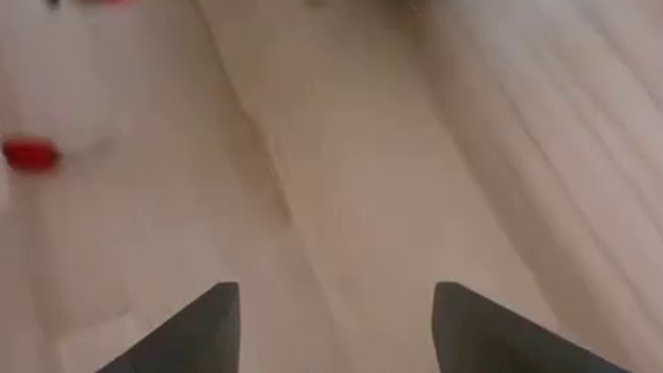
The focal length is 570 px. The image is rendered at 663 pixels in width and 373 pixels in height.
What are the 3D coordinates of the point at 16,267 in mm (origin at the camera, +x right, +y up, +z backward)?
(-164, -42, -282)

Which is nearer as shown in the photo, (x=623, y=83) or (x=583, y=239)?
(x=583, y=239)

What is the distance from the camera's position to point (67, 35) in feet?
1.16

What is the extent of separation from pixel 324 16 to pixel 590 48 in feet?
0.61

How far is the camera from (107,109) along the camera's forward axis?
1.091ft

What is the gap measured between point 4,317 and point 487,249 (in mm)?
257

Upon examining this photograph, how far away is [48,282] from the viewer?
28.0 centimetres

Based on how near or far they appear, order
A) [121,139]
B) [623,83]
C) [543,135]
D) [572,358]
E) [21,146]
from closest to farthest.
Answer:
[572,358], [21,146], [121,139], [543,135], [623,83]

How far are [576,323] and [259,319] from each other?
16.9 centimetres

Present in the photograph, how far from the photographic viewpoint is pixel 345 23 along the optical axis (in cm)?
38.9

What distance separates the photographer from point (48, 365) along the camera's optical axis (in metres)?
0.26

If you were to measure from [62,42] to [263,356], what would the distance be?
0.23 meters

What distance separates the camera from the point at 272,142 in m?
0.34

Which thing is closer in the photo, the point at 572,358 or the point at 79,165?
the point at 572,358

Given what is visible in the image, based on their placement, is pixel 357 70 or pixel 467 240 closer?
pixel 467 240

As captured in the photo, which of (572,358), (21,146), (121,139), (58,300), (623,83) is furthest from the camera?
(623,83)

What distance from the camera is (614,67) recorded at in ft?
1.32

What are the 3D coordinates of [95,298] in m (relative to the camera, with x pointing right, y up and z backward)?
(-0.121, -0.057, -0.280)

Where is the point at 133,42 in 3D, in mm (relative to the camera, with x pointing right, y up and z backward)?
(-128, 92, -358)

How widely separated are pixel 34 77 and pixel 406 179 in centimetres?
23.5

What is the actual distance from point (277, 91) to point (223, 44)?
0.05 meters

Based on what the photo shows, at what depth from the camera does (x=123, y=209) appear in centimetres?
30.4

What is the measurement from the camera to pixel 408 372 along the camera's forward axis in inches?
11.27
